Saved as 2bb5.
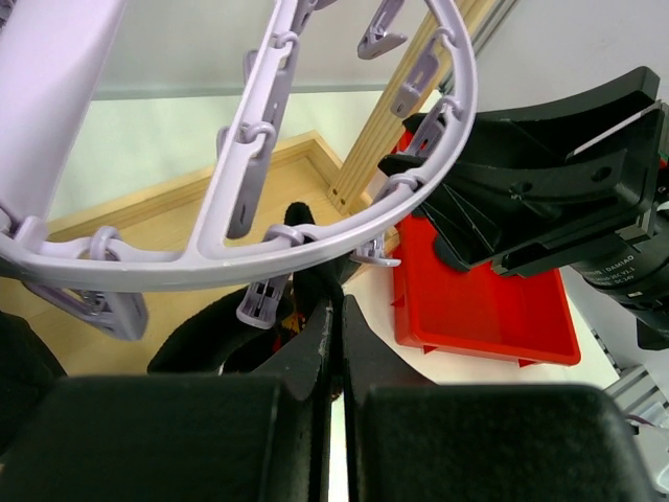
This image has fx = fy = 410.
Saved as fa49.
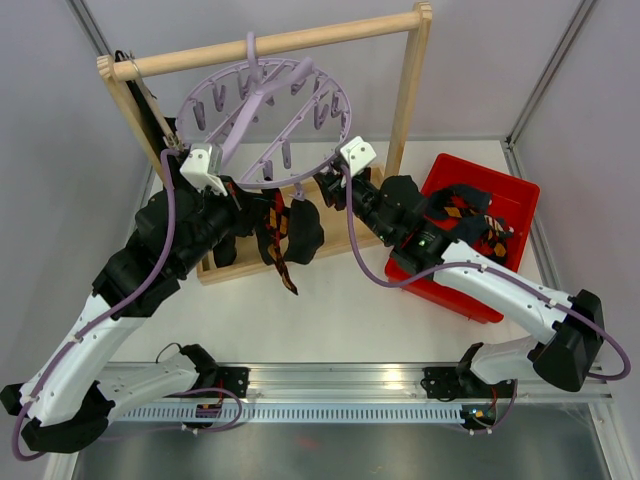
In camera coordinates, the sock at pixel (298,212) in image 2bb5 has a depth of 166 mm.
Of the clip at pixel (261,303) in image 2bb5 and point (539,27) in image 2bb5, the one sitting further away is point (539,27) in image 2bb5.
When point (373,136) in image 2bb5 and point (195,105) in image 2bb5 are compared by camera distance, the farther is point (195,105) in image 2bb5.
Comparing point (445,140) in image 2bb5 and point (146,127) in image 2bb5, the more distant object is point (146,127) in image 2bb5.
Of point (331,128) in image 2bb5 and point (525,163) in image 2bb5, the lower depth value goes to point (525,163) in image 2bb5.
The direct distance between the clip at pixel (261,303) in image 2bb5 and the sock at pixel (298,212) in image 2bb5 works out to 47 mm.
